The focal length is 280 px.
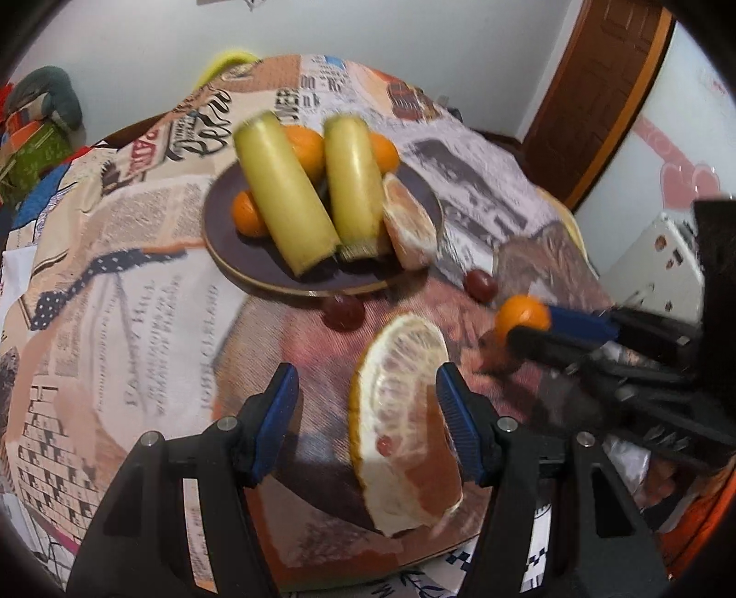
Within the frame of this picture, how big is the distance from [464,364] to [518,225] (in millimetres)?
197

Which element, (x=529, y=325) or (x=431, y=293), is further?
(x=431, y=293)

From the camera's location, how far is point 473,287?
190 mm

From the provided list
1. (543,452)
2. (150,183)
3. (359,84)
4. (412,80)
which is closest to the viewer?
(543,452)

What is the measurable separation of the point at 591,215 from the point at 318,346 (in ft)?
4.75

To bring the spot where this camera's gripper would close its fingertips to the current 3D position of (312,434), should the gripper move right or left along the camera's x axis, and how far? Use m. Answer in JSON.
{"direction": "left", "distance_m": 0.028}

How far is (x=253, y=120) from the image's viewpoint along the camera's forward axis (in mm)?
146

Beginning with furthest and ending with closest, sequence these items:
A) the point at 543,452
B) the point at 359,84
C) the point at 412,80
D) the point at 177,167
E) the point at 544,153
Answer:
the point at 544,153 → the point at 412,80 → the point at 359,84 → the point at 177,167 → the point at 543,452

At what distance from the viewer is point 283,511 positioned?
99 mm

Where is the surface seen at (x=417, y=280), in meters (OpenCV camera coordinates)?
(0.034, -0.011, 0.195)

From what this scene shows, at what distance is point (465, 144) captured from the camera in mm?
359

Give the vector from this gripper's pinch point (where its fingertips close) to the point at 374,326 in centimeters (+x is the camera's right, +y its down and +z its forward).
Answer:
(0.4, -1.7, 3.9)

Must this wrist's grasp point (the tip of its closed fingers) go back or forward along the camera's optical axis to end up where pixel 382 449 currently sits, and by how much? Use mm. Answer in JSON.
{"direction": "back", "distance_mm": 20}

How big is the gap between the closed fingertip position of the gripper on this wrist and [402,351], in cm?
2.3

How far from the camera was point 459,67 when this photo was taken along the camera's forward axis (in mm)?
1285

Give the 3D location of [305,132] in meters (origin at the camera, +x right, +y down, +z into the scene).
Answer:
(-0.049, -0.126, 0.187)

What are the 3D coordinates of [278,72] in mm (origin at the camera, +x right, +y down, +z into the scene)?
(-189, -467, 430)

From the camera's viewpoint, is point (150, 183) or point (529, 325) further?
point (150, 183)

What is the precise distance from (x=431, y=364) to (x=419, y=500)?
7.2cm

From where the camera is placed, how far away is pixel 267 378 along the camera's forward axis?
138 millimetres

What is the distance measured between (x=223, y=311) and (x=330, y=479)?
0.11 m

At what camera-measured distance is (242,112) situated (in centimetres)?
37.2

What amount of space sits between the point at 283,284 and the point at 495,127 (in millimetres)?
2382

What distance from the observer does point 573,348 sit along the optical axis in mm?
102

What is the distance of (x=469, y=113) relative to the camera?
5.405ft

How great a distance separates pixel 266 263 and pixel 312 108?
1.273ft

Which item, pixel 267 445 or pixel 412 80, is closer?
pixel 267 445
